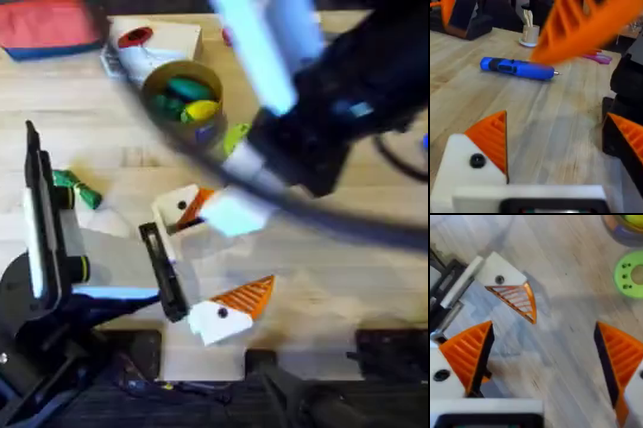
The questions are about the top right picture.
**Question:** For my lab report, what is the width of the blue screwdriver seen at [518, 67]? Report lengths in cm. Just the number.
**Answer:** 4.3

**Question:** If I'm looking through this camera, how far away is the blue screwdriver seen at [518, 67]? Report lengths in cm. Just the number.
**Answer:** 58.2

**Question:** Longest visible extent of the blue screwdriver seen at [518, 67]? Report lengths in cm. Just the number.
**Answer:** 20.8

